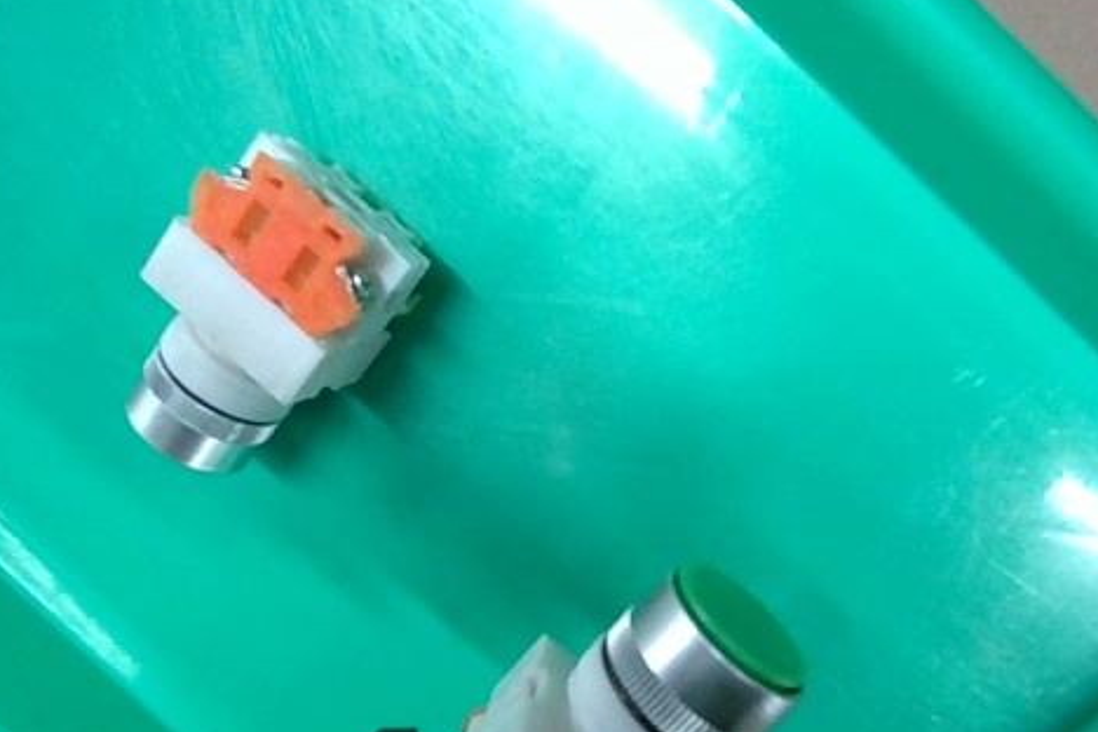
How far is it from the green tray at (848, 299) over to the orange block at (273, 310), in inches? 4.1 in
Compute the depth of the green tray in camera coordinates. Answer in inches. 6.7 in
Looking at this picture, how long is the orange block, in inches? 2.5 in
